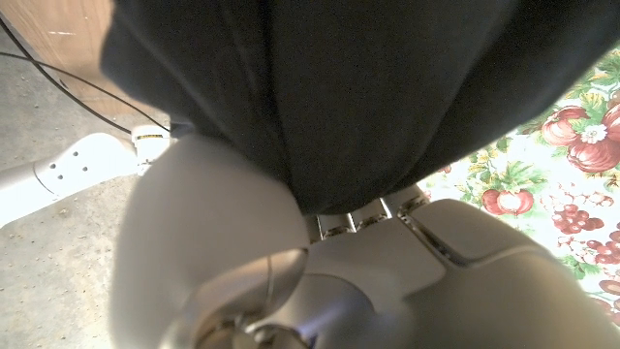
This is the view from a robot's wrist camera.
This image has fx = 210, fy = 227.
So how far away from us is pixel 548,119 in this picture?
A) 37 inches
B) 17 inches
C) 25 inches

B

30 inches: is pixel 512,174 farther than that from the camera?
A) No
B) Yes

A

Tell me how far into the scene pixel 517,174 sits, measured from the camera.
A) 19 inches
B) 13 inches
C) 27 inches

A

